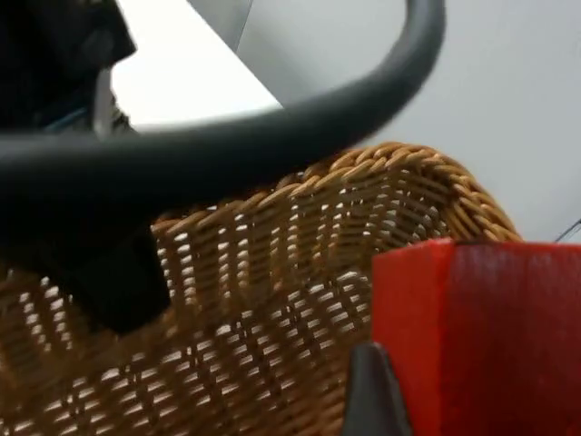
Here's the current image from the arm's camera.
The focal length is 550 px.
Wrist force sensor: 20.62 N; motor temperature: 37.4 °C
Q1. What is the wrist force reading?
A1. 20.62 N

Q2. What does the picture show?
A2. A close-up, tilted view of a brown woven basket, with a red boxy object at the right and blurry black gripper parts in front.

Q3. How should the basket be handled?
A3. Gently, by its rim.

Q4. How far is the red cube seen at (490,336) away from the spot at pixel (250,82) in centimeters?
A4. 51.7

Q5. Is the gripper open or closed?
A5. It looks open.

